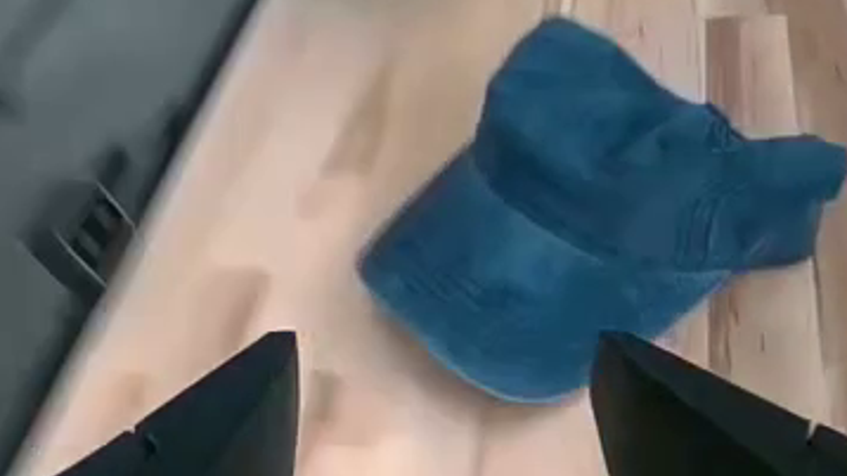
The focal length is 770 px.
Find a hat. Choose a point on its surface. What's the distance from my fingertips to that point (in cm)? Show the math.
Where the fingertips would meet: pixel (460, 360), depth ≈ 10.9 cm
Hat: pixel (609, 207), depth ≈ 32.7 cm
Ahead = object depth − fingertip depth = 32.7 − 10.9 = 21.8 cm
Right of the fingertips ≈ 8.5 cm
Down from the fingertips ≈ -2.8 cm
Distance = √(ahead² + right² + down²) = √(21.8² + 8.5² + (-2.8)²) = 23.6 cm
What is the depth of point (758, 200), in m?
0.322
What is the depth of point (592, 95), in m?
0.373
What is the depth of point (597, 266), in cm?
32.8
